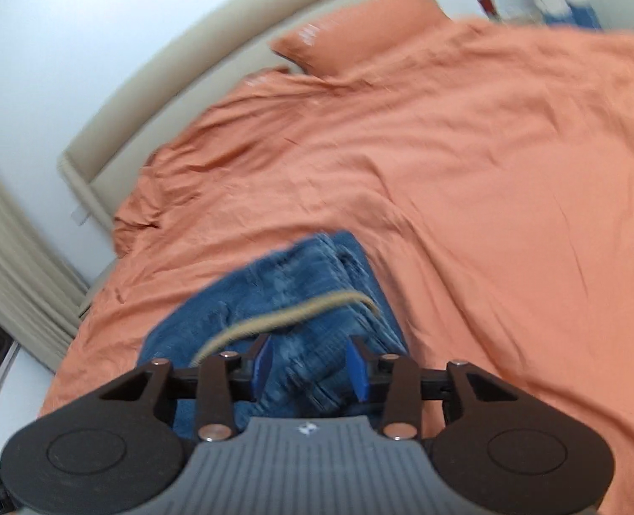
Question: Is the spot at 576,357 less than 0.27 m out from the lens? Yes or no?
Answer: Yes.

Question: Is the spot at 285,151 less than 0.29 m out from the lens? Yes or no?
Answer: No.

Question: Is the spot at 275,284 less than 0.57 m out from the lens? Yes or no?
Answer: Yes.

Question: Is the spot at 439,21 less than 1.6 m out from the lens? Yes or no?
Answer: Yes.

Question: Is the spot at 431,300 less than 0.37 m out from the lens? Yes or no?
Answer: Yes.

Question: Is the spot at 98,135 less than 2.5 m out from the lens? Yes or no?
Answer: Yes.

